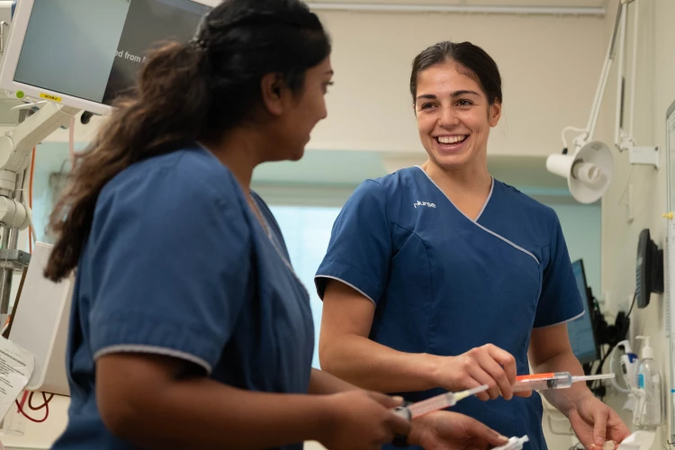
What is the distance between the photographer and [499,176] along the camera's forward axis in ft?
14.1

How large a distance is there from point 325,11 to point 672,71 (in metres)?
2.10

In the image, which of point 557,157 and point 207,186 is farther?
point 557,157

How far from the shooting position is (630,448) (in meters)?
1.17

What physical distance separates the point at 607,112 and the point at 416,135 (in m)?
0.96

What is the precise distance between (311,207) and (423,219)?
3.41m

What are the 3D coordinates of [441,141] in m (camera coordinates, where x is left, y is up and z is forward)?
(-0.20, 0.16, 1.49)

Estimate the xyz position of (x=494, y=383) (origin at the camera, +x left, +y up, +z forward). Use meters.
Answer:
(-0.21, -0.21, 1.03)

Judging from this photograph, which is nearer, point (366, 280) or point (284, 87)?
point (284, 87)

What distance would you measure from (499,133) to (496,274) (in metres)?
2.71

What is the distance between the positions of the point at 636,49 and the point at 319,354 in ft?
7.90

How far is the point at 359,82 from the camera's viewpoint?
161 inches

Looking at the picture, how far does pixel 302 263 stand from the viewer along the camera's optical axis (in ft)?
15.0

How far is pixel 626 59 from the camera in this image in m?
3.31

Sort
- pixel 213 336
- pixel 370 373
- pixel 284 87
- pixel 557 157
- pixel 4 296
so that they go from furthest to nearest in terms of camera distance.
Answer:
pixel 557 157 > pixel 4 296 > pixel 370 373 > pixel 284 87 > pixel 213 336

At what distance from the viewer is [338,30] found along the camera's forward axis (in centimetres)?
416

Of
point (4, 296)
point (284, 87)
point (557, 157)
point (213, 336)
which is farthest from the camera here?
point (557, 157)

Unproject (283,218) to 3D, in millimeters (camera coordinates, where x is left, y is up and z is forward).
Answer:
(334, 41, 4734)

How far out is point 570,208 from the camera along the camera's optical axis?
4.43 metres

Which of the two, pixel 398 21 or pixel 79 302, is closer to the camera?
pixel 79 302

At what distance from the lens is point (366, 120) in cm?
405

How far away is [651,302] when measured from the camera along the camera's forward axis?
9.21 feet

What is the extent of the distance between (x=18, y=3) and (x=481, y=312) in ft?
4.46
